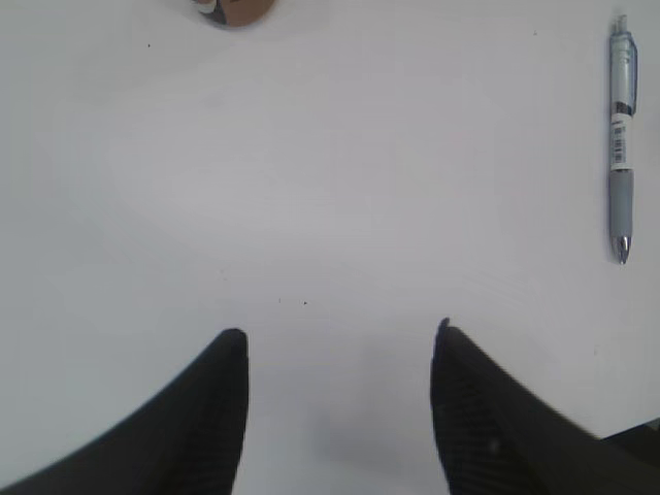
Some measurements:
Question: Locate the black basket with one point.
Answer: I don't see a black basket.

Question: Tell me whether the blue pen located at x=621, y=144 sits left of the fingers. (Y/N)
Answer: N.

